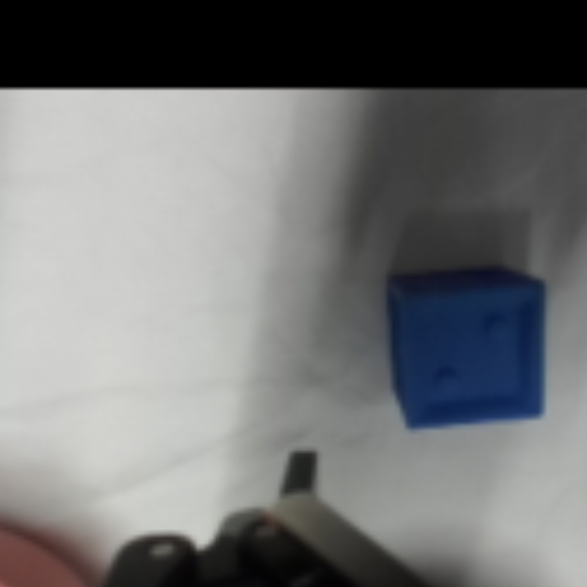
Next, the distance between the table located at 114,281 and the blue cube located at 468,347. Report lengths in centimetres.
Around 16.2 centimetres
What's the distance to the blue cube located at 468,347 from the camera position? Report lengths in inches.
Around 8.5 inches
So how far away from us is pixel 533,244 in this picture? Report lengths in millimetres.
Around 256 millimetres
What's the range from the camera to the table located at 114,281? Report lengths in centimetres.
Around 27.2 centimetres
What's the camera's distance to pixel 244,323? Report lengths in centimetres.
Around 26.9 centimetres
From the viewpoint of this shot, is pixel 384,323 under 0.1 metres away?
No
